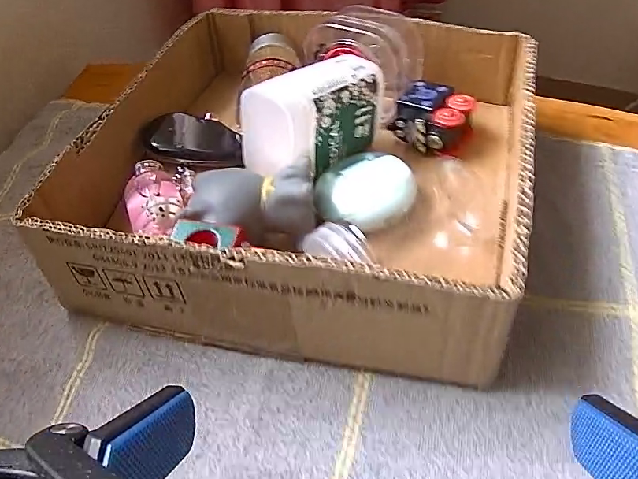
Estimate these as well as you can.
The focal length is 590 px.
Suppose the cardboard box at 433,311 gets flicked horizontally so it crosses the whole picture before leaving. Does it go right or left?

Left

Starting from the middle of the photo, should the arm slide right or left to avoid the cardboard box at 433,311?

Left

